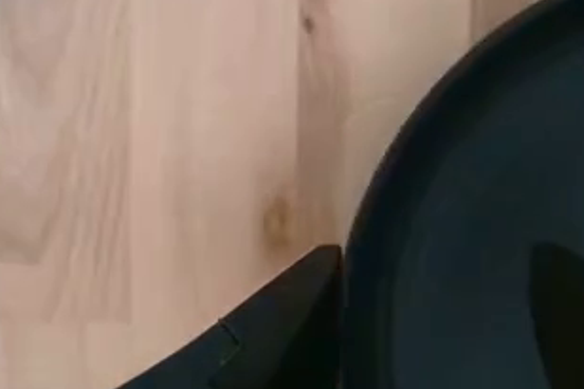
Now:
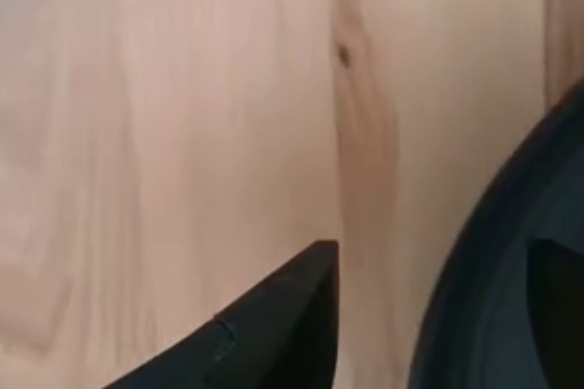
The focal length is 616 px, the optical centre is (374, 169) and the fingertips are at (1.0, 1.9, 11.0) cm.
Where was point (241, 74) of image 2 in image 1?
[224, 34]
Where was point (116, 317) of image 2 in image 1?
[99, 233]
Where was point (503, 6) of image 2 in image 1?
out of view
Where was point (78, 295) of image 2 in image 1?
[68, 212]
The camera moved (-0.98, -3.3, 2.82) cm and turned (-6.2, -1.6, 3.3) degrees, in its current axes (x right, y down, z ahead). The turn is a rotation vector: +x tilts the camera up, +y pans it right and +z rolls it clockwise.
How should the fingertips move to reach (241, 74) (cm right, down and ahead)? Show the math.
Same point in image 1: (224, 34)
Lens distortion: small
Corrected for the turn = (224, 34) rotated by (6.2, 1.6, -3.3) degrees = (228, -28)
Disparity in y = -28 - 74 = -102 px
Pixels from centre = -28 - 169 = -197 px
Depth = (focal length * move down - pixels from centre * move ahead) / disparity = (616 * (-3.3) - (-197) * 2.82) / (-102) = (-2032.8 - (-555.54)) / (-102) = -1477.26 / (-102) = 14.5 cm
Right of the camera = (x - centre x) * depth / focal length = (241 - 374) * 14.5 / 616 = -3.1 cm
Down from the camera = (y - centre y) * depth / focal length = (74 - 169) * 14.5 / 616 = -2.2 cm
Offset = (right, down, depth) - fingertips = (-3.1, -2.2, 14.5) - (1.0, 1.9, 11.0) = (-4.1, -4.1, 3.5) cm
Between the fingers? no
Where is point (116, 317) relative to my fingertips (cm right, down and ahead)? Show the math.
Same point in image 1: (99, 233)
Lens distortion: small
Corrected for the turn = (99, 233) rotated by (6.2, 1.6, -3.3) degrees = (123, 181)
Disparity in y = 181 - 317 = -136 px
Pixels from centre = 181 - 169 = 12 px
Depth = (focal length * move down - pixels from centre * move ahead) / disparity = (616 * (-3.3) - 12 * 2.82) / (-136) = (-2032.8 - 33.84) / (-136) = -2066.64 / (-136) = 15.2 cm
Right of the camera = (x - centre x) * depth / focal length = (116 - 374) * 15.2 / 616 = -6.4 cm
Down from the camera = (y - centre y) * depth / focal length = (317 - 169) * 15.2 / 616 = 3.7 cm
Offset = (right, down, depth) - fingertips = (-6.4, 3.7, 15.2) - (1.0, 1.9, 11.0) = (-7.4, 1.8, 4.2) cm
Between the fingers? no
